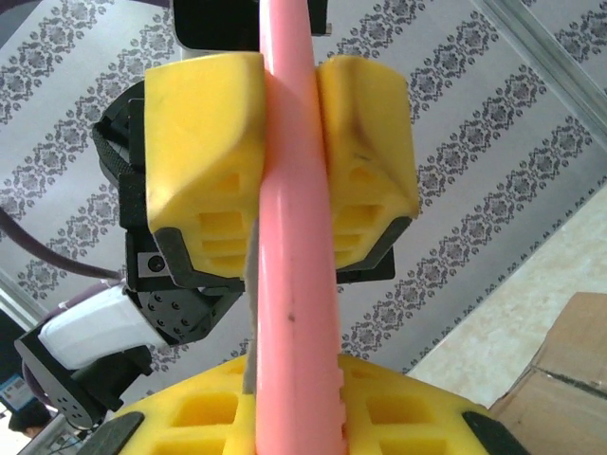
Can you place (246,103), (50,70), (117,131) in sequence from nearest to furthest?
(246,103) → (117,131) → (50,70)

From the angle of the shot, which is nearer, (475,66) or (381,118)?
(381,118)

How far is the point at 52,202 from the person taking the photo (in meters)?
0.708

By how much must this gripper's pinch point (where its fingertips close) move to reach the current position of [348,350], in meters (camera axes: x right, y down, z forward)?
(0.088, 0.201, 0.647)

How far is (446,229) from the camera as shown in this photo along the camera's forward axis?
2.367ft

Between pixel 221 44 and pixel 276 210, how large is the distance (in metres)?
0.112

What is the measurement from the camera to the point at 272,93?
67 millimetres

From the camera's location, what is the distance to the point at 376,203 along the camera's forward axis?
0.257 ft

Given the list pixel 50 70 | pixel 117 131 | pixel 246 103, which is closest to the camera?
pixel 246 103

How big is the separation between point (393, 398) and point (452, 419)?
0.012 metres

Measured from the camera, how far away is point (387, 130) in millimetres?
70

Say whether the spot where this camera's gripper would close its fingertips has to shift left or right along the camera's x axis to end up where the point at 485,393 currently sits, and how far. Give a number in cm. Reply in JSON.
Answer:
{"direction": "right", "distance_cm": 23.8}

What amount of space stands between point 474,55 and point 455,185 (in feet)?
0.797

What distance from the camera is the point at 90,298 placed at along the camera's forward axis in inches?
13.26

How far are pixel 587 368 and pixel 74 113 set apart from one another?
2.688 feet

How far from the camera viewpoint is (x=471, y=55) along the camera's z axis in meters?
0.690

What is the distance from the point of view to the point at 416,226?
721 mm

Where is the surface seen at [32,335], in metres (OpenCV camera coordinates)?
(-0.266, 0.102, 0.363)

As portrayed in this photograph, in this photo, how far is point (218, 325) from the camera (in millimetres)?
733

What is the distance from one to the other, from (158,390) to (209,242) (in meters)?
0.781

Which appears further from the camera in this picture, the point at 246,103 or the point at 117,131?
the point at 117,131

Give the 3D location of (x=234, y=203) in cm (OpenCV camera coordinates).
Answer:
(-1.3, -0.5, 7.1)

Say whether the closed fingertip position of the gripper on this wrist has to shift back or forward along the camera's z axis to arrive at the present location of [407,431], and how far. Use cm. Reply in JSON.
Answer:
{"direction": "back", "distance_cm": 3.4}

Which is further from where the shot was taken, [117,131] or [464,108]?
[464,108]

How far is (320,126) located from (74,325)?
1.185ft

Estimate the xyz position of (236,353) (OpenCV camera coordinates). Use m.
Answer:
(-0.133, 0.241, 0.737)

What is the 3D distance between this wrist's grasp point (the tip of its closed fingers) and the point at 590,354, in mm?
215
